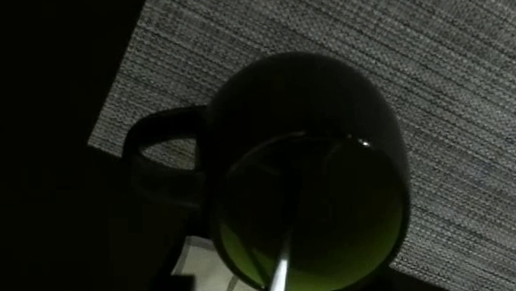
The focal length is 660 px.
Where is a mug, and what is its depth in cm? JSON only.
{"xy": [300, 174], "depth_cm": 28.4}
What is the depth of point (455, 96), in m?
0.37
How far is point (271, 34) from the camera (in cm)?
34.8
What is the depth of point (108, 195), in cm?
40.0
